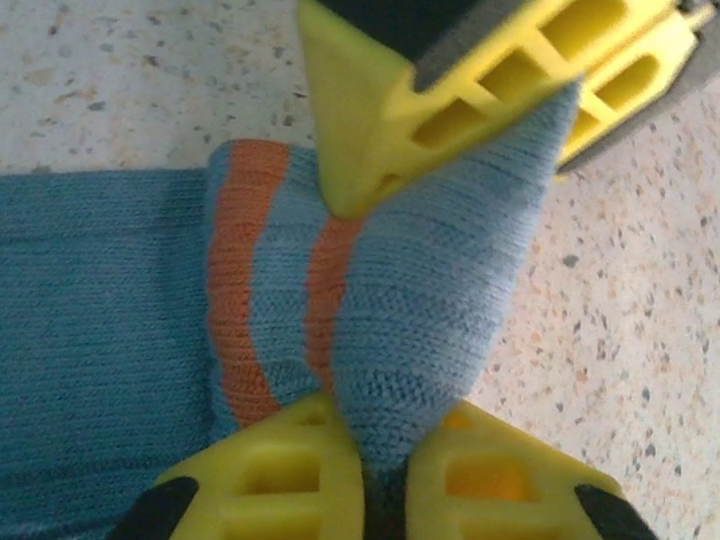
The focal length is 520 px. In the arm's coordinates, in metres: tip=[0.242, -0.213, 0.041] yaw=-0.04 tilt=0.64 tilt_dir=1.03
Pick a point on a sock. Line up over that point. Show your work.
Sock: at (417, 303)
Spot straight below the gripper: (338, 390)
Offset right in the picture: about -0.002 m
Offset up in the picture: about 0.023 m
Picture right, in the arm's axes = (cos(yaw), sin(yaw)) = (cos(-0.04), sin(-0.04)) = (0.999, -0.040)
Picture up, in the arm's axes = (-sin(yaw), cos(yaw)) = (0.040, 0.999)
Move = offset right * picture right + offset up * picture up = -0.002 * (0.999, -0.040) + 0.023 * (0.040, 0.999) = (-0.001, 0.023) m
Target = tip + move = (0.242, -0.213) + (-0.001, 0.023) = (0.241, -0.190) m
Distance to move = sqrt((-0.001)^2 + 0.023^2) = 0.023 m
Lined up before moving (within 0.02 m)? 0.023 >= 0.02, so no
